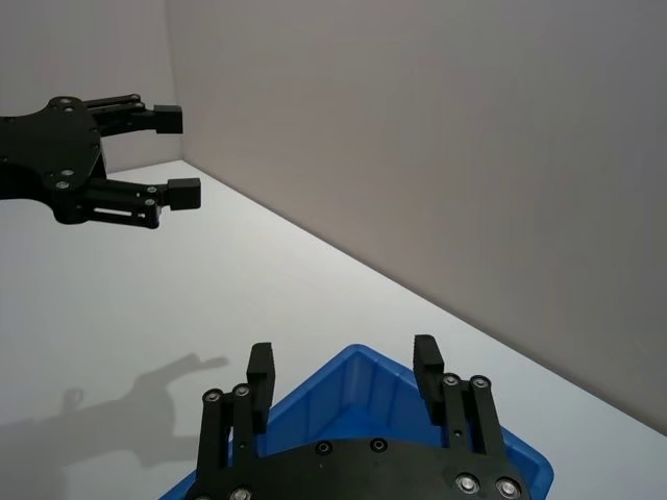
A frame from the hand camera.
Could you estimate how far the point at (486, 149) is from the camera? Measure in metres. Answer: 0.430 metres
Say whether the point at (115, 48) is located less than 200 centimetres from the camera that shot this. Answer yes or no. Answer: yes
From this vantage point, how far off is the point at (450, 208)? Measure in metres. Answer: 0.484 metres
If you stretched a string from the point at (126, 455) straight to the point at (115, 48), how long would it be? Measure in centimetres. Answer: 70.4 centimetres
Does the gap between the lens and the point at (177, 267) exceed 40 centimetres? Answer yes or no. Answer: yes
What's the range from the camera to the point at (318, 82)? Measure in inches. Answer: 22.3 inches
